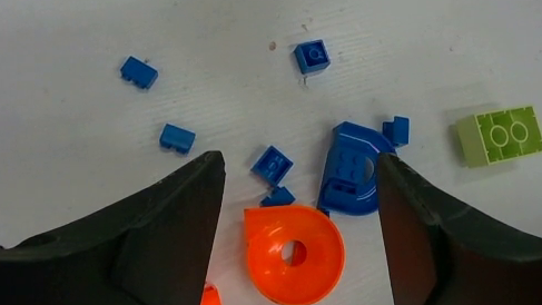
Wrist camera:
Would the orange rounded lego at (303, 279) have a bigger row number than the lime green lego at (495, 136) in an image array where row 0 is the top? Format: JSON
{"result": "yes"}

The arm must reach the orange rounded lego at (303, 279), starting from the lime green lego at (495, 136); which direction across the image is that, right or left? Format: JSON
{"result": "left"}

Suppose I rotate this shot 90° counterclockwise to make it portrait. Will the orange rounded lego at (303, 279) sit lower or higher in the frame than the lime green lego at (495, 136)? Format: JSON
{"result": "lower"}

